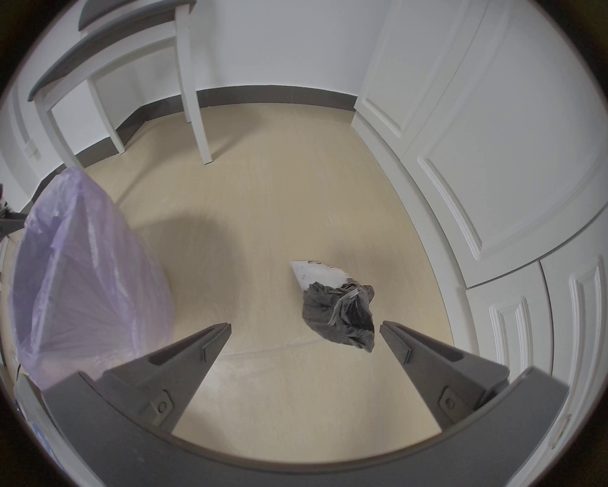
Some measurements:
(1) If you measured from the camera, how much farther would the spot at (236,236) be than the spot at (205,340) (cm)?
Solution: approximately 26.9cm
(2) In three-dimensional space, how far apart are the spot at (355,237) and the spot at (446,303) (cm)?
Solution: approximately 31.0cm
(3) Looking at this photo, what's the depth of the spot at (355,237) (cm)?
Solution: approximately 38.1cm
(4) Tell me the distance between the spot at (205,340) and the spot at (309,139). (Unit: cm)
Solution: approximately 64.9cm
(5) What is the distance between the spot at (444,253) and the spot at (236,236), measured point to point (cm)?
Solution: approximately 49.8cm
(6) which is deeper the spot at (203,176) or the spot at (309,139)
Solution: the spot at (309,139)
